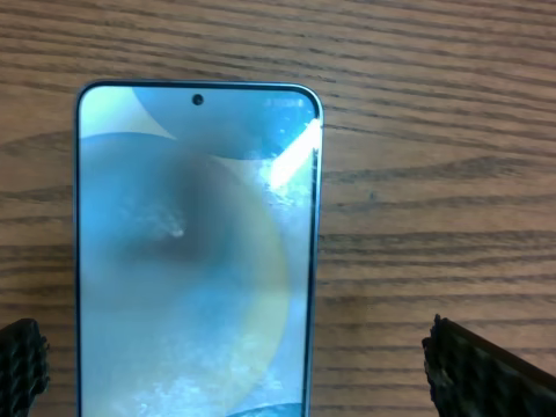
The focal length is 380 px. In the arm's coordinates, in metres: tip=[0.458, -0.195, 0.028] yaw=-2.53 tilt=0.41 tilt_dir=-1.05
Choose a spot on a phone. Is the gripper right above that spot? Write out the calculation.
Phone: at (196, 255)
Where the gripper would land: (219, 313)
Gap right in the image ≈ -0.008 m
Gap up in the image ≈ 0.018 m
Image right, in the arm's axes = (cos(yaw), sin(yaw)) = (cos(-2.53), sin(-2.53)) = (-0.819, -0.574)
Image up, in the arm's axes = (-sin(yaw), cos(yaw)) = (0.574, -0.819)
Move = gap right × image right + gap up × image up = -0.008 × (-0.819, -0.574) + 0.018 × (0.574, -0.819) = (0.017, -0.010) m
Goal = tip + move = (0.458, -0.195) + (0.017, -0.010) = (0.475, -0.205) m
Distance to move = √(0.017² + (-0.010)²) = 0.01972 m
Lined up (within 0.02 m)? 0.01972 < 0.02, so yes
